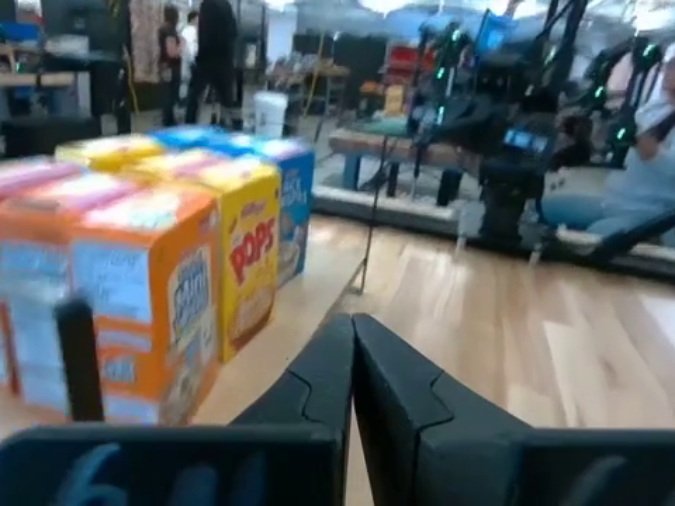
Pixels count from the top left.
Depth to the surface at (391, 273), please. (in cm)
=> 60.2 centimetres
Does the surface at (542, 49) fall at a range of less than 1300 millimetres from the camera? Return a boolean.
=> true
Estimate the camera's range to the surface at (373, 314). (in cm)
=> 49.5 centimetres
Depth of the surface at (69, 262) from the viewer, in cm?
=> 19.7 centimetres
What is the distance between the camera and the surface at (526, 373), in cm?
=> 42.4 centimetres
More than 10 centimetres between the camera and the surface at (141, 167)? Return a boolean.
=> true
